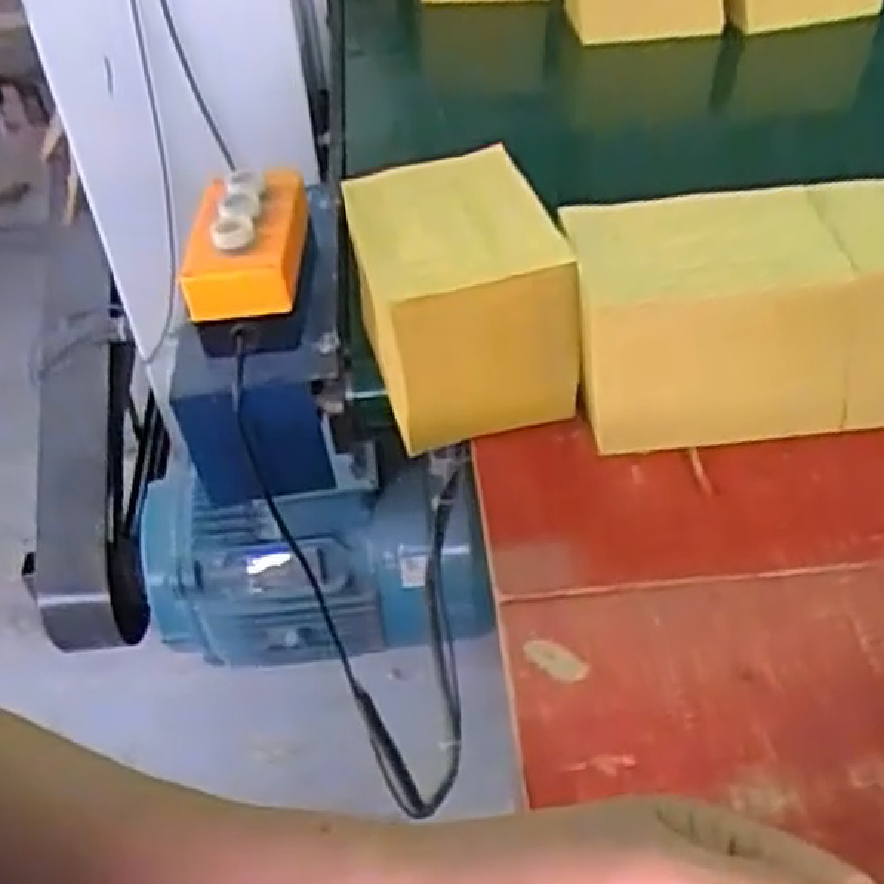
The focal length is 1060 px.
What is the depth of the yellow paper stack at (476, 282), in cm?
73.0
